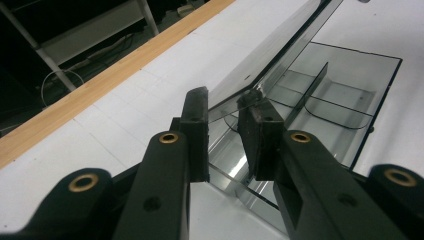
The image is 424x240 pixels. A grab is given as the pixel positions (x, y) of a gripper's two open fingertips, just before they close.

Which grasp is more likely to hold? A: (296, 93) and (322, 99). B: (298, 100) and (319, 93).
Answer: A

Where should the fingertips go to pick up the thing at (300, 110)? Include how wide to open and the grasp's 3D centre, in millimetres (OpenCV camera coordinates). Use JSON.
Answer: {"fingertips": [[295, 83], [323, 114]], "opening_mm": 54, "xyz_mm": [105, -25, 238]}

